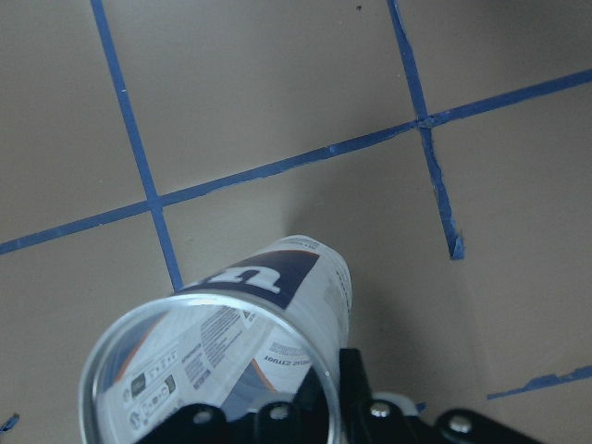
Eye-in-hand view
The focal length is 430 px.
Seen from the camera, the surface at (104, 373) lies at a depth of 15 centimetres.
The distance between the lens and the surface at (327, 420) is 11 centimetres.
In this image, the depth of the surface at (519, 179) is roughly 35 centimetres.
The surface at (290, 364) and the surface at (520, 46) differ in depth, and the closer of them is the surface at (290, 364).
